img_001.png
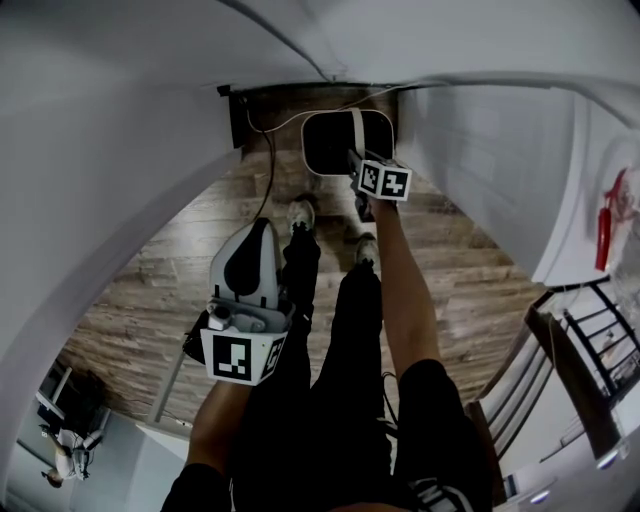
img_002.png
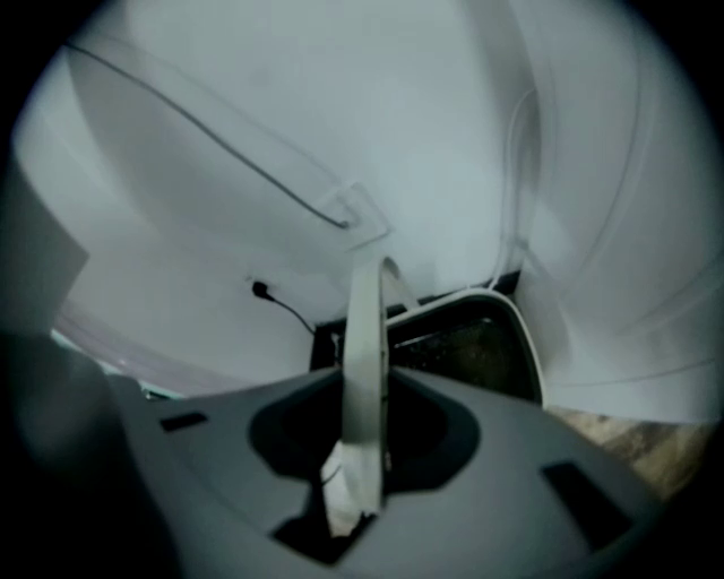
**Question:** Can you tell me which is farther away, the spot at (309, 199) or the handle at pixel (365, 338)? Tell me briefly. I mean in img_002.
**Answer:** The spot at (309, 199), I'd say.

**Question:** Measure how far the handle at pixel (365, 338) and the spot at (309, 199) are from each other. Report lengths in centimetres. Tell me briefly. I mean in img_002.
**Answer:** Looks like 19 cm.

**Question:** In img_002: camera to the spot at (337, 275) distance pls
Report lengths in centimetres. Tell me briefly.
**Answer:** Around 33 cm.

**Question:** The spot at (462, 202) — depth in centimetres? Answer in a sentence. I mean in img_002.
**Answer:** I'd say 19 cm.

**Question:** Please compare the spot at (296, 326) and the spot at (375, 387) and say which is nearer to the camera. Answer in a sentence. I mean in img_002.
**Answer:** The nearer one is the spot at (375, 387).

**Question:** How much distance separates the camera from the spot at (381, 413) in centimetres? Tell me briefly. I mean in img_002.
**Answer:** 8 cm.

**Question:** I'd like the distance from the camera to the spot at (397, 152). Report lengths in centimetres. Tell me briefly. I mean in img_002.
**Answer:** Depth: 15 cm.

